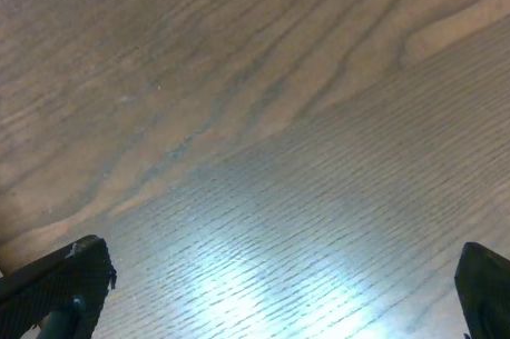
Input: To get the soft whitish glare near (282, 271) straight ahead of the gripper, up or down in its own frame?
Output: down
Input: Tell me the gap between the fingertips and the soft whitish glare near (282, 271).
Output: 17.3 centimetres
